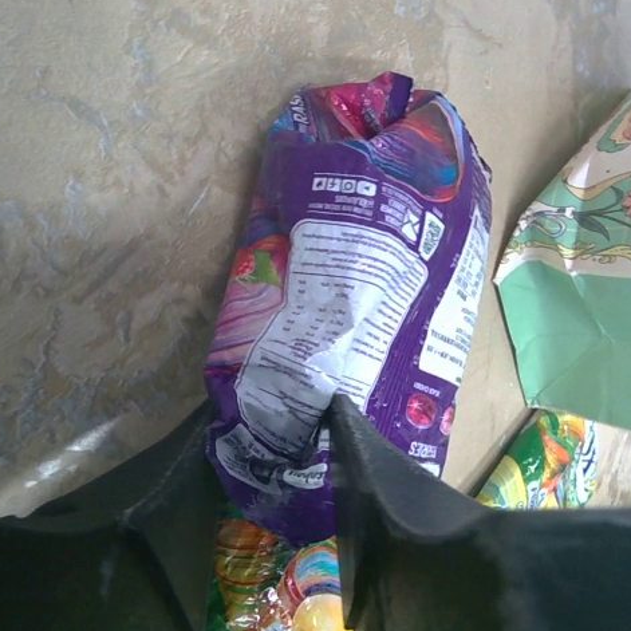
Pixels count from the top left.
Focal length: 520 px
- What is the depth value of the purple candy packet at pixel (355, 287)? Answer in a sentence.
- It's 12.7 cm away.
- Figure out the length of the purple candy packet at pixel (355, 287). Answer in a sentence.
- It's 13.2 cm long.
